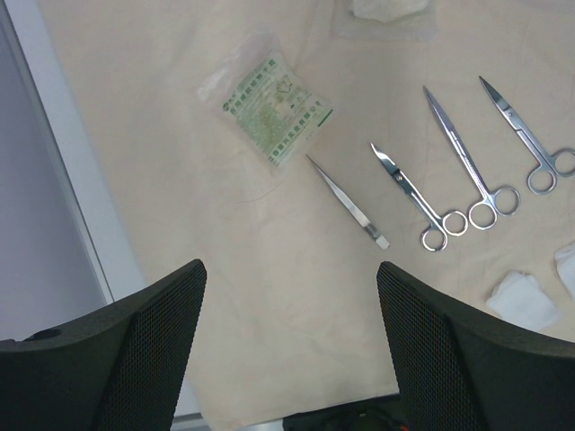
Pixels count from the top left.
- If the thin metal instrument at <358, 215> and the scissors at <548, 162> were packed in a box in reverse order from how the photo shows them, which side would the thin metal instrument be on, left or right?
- Right
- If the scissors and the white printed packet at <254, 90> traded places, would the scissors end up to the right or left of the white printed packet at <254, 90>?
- Left
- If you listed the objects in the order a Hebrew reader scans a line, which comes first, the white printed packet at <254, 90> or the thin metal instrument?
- The thin metal instrument
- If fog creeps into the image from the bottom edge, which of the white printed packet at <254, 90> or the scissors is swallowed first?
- The scissors
